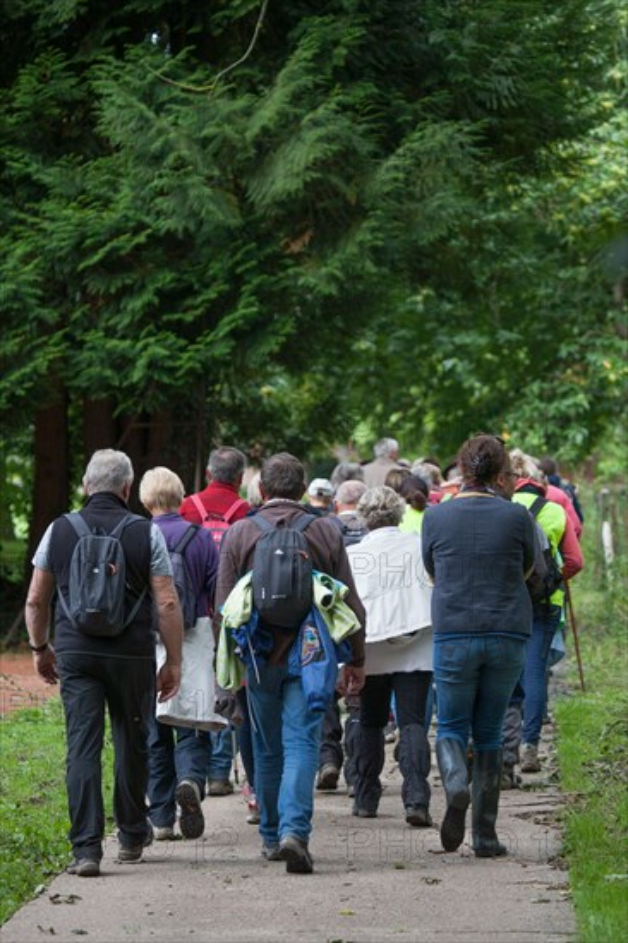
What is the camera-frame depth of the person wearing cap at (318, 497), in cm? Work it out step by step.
Edges: (321, 478), (321, 515)
Physical size across the view ≈ 24.7 cm
Size in pixels = 515 - 478 = 37 px
Focal length ≈ 3800 px
Depth = focal length * physical size / size in pixels = 3800 * 24.7 / 37 = 2536.8 cm
